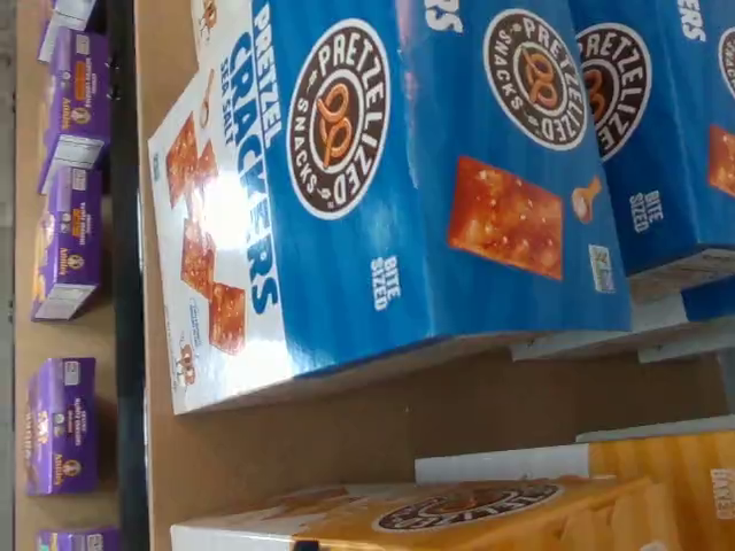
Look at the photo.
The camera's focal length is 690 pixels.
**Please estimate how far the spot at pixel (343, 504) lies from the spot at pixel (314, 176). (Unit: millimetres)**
119

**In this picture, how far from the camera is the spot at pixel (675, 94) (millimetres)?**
243

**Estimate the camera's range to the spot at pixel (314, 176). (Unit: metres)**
0.21

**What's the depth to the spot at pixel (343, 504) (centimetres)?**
25

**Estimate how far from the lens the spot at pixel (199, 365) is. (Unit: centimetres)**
30

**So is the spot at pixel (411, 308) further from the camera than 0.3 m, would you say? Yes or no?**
no

